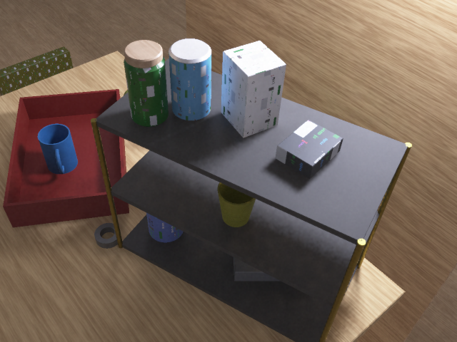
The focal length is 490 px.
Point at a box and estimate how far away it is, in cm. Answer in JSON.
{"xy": [308, 148], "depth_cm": 75.2}
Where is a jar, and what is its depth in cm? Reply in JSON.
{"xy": [146, 83], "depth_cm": 74.4}
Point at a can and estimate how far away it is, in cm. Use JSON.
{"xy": [190, 79], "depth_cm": 76.2}
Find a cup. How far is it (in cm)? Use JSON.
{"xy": [233, 210], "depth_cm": 85.4}
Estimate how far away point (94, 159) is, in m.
1.265
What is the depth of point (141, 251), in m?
1.068
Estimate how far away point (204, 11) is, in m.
1.635
